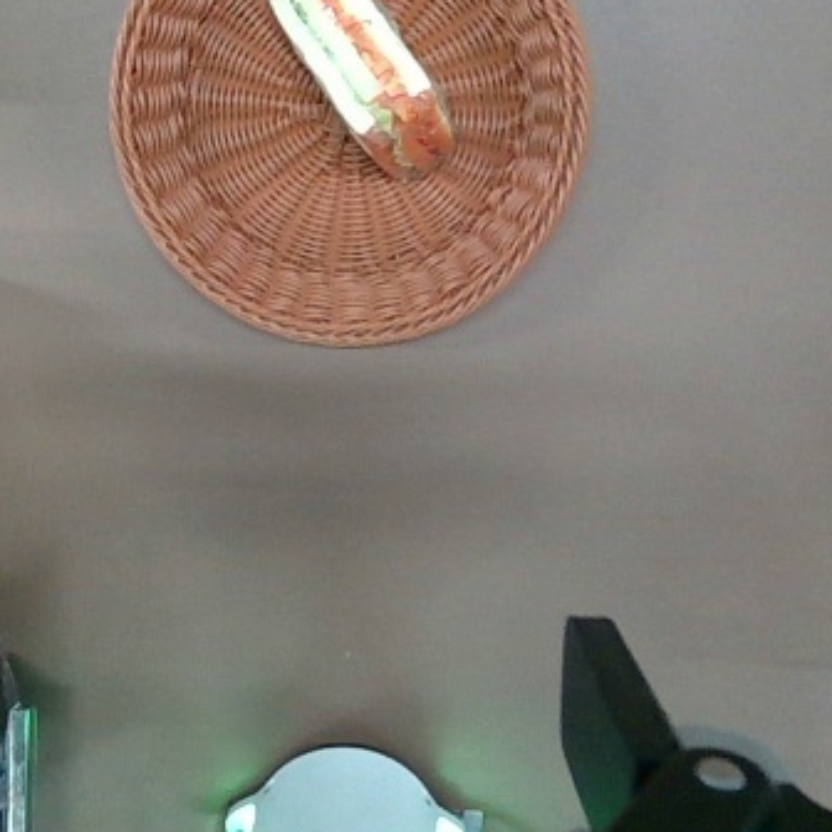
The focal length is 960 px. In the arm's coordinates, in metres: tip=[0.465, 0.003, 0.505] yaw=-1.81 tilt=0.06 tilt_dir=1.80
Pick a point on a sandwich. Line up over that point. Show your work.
Sandwich: pixel (360, 58)
Going straight down, the gripper lands at: (378, 261)
Gap right in the picture ~ -0.007 m
Gap up in the picture ~ 0.125 m
Picture right, in the arm's axes = (cos(yaw), sin(yaw)) = (cos(-1.81), sin(-1.81)) = (-0.237, -0.972)
Picture up, in the arm's axes = (-sin(yaw), cos(yaw)) = (0.972, -0.237)
Move = gap right * picture right + gap up * picture up = -0.007 * (-0.237, -0.972) + 0.125 * (0.972, -0.237) = (0.123, -0.023) m
New position = tip + move = (0.465, 0.003) + (0.123, -0.023) = (0.588, -0.020) m
Length of the move = sqrt(0.123**2 + (-0.023)**2) = 0.125 m
Already lined up (within 0.02 m)? 0.125 >= 0.02, so no
